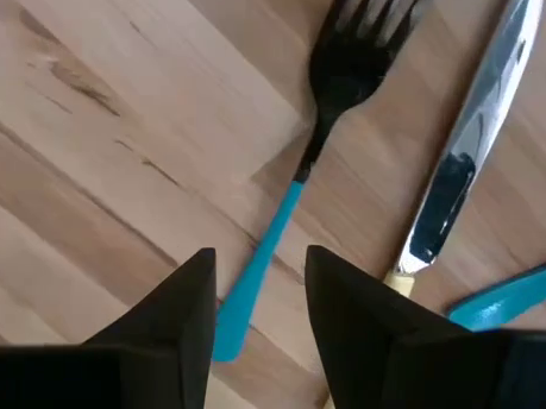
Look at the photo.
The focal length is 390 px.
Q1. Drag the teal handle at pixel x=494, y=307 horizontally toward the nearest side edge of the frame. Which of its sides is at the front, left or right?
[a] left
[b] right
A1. b

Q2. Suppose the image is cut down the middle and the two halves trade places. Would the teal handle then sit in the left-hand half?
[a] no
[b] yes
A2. b

